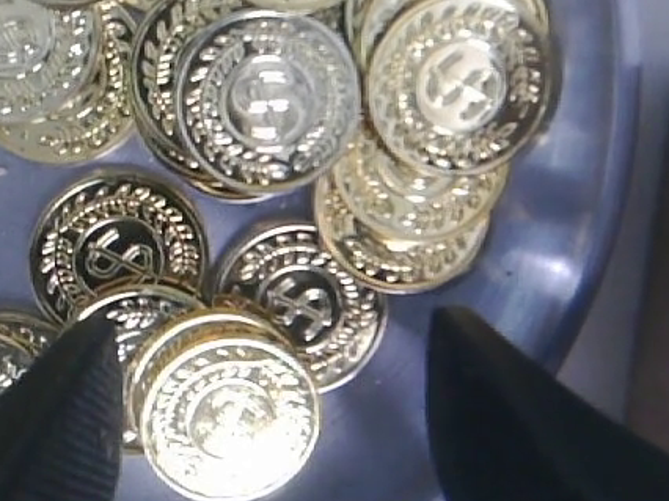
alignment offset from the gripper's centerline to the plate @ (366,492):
Right 1.9 cm, down 4.0 cm.
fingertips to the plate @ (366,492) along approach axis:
1.7 cm.
